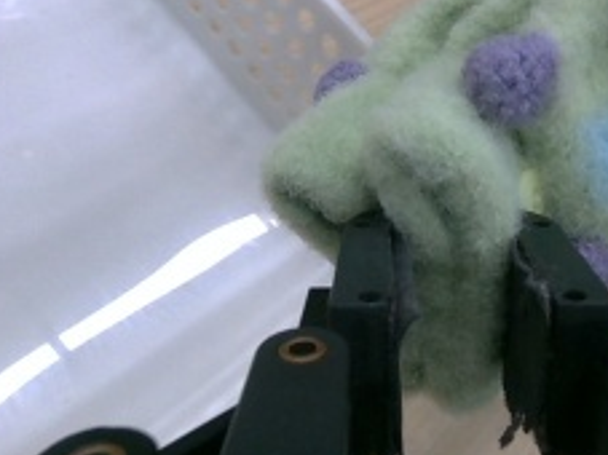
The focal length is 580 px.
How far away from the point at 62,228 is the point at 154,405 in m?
0.078

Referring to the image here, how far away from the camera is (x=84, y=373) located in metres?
0.221

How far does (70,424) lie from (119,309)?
1.68 inches

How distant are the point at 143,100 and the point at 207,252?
81 mm

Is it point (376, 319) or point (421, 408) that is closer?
point (376, 319)

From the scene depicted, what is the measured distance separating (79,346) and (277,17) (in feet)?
0.487

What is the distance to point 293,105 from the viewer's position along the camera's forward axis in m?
0.264

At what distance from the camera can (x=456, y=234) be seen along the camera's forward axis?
86mm

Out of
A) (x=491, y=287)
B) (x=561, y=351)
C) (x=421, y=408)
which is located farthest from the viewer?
(x=421, y=408)

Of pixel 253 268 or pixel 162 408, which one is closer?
pixel 162 408

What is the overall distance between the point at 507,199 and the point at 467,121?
0.013 metres

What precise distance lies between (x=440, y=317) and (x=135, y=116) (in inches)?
8.54

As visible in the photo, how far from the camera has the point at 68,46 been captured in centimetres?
28.4

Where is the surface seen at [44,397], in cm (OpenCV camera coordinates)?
(-8.6, 5.7, 21.4)

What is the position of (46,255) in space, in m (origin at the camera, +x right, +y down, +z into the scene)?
(-0.094, 0.010, 0.237)

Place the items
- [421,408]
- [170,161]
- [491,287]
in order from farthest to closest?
[170,161], [421,408], [491,287]

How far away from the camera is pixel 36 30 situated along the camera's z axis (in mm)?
283

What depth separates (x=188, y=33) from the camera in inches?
11.77

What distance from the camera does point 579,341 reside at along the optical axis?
6.4cm

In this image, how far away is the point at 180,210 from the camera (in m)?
0.260

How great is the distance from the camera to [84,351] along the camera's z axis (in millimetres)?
224

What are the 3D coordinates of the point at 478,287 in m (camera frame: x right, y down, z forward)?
(0.027, 0.009, 0.087)
